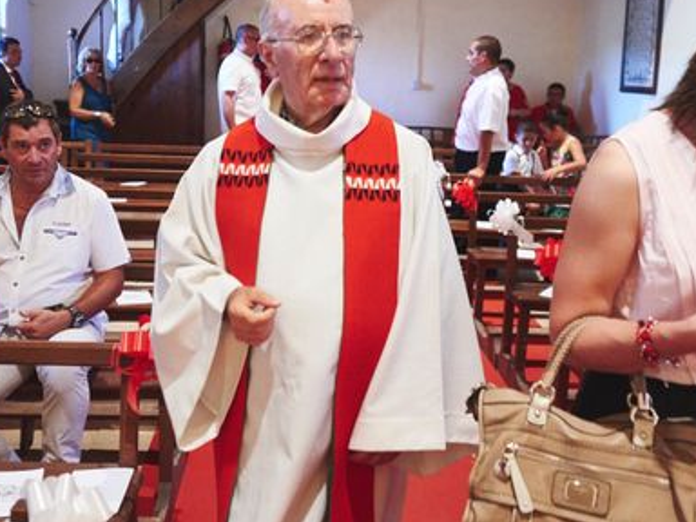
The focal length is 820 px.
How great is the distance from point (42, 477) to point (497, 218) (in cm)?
282

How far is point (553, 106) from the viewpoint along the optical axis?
32.8 ft

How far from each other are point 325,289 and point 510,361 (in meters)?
2.84

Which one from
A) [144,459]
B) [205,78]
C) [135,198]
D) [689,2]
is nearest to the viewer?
[144,459]

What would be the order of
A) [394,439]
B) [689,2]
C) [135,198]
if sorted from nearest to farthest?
[394,439] < [135,198] < [689,2]

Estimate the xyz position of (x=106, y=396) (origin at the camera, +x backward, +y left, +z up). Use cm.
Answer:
(-309, 92, -51)

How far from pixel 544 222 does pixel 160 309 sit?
3794mm

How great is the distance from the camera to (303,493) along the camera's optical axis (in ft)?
5.86

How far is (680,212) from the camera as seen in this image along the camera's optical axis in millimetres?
1346

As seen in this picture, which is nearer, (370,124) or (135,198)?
(370,124)

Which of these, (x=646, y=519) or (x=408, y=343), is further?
(x=408, y=343)

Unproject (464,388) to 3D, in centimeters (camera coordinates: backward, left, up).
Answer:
(-183, -25, -28)

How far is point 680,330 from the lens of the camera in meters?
1.27

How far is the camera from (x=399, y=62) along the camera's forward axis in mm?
10751

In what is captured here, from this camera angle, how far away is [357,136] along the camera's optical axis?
1.81 meters

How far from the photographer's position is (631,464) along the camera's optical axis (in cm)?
130

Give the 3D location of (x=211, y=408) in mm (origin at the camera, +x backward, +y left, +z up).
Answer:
(-1799, 301, -322)

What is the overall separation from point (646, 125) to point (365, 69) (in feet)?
31.4

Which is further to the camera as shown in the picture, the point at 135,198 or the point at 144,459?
the point at 135,198

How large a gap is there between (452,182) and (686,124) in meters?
4.26

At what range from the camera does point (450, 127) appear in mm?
10946

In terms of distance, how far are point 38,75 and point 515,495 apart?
439 inches

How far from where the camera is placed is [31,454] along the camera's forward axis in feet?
11.0
